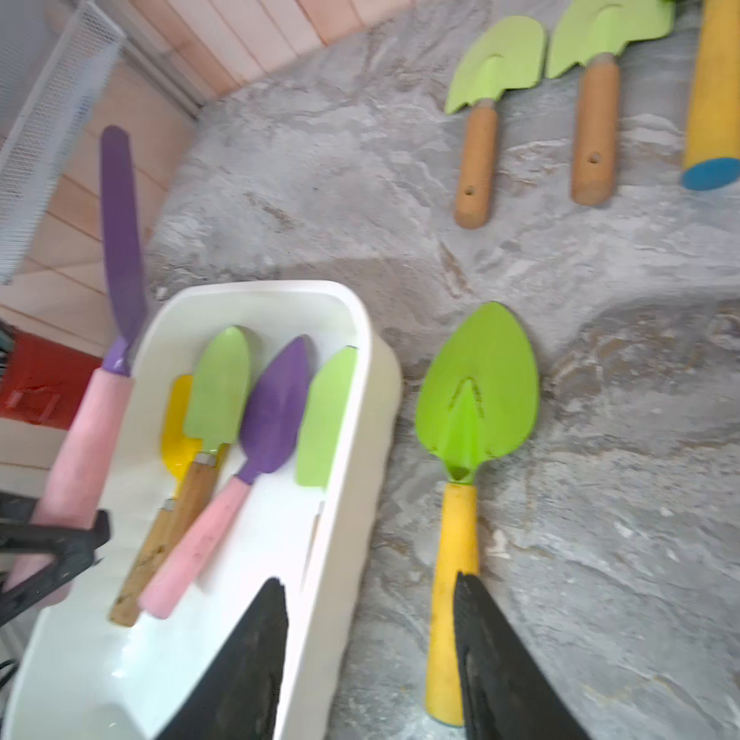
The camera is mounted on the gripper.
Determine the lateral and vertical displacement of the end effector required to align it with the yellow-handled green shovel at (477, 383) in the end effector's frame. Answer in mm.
56 millimeters right and 24 millimeters down.
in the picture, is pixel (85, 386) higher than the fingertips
Yes.
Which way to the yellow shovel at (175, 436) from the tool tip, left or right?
Left.
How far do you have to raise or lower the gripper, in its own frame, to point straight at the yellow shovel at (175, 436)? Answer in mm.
124 millimeters down.
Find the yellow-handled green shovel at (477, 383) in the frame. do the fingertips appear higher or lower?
Lower.
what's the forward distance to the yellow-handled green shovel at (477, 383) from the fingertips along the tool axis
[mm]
~141 millimeters.
